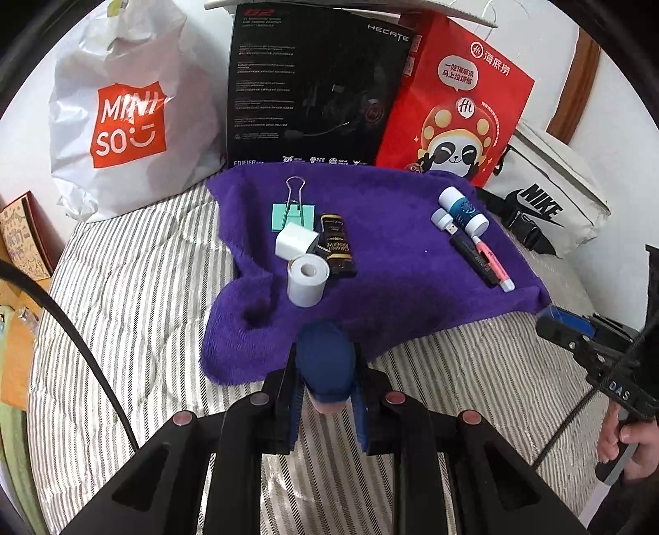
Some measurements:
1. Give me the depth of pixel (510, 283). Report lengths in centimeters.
24.6 cm.
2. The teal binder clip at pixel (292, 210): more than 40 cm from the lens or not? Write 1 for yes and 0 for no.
0
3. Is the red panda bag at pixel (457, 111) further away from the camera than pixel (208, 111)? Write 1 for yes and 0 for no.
1
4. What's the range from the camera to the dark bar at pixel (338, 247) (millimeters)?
227 mm.
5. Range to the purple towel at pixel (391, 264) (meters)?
0.241 m.
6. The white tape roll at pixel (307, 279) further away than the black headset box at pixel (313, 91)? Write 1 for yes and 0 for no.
0
